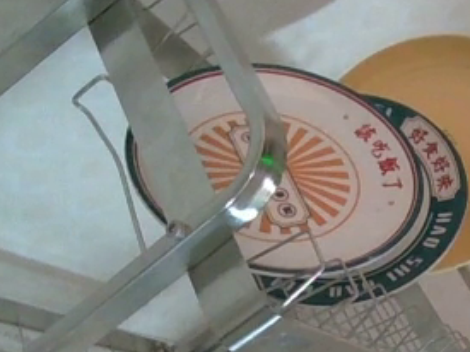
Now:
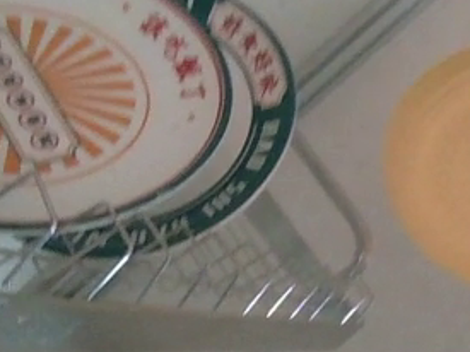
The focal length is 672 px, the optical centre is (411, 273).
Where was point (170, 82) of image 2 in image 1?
[375, 175]
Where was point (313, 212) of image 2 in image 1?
[439, 296]
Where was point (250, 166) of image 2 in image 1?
[427, 245]
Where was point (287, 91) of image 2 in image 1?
[461, 188]
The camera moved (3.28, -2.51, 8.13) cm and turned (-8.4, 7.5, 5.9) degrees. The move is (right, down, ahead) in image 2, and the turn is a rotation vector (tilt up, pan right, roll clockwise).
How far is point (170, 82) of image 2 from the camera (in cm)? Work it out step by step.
Same point in image 1: (375, 175)
Lens distortion: small
With the camera's turn undone = (375, 175) rotated by (8.4, -7.5, -5.9) degrees = (267, 78)
Shift in x = 267 - 170 = 97 px
Pixels from centre = 267 - 411 = -144 px
Depth = (focal length · move right - pixels from centre · move ahead) / shift = (672 · 3.28 - (-144) · 8.13) / 97 = (2204.16 - (-1170.72)) / 97 = 3374.88 / 97 = 34.8 cm
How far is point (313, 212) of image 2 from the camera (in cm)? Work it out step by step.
Same point in image 1: (439, 296)
Lens distortion: small
With the camera's turn undone = (439, 296) rotated by (8.4, -7.5, -5.9) degrees = (348, 199)
Shift in x = 348 - 313 = 35 px
Pixels from centre = 348 - 411 = -63 px
Depth = (focal length · move right - pixels from centre · move ahead) / shift = (672 · 3.28 - (-63) · 8.13) / 35 = (2204.16 - (-512.19)) / 35 = 2716.35 / 35 = 77.6 cm
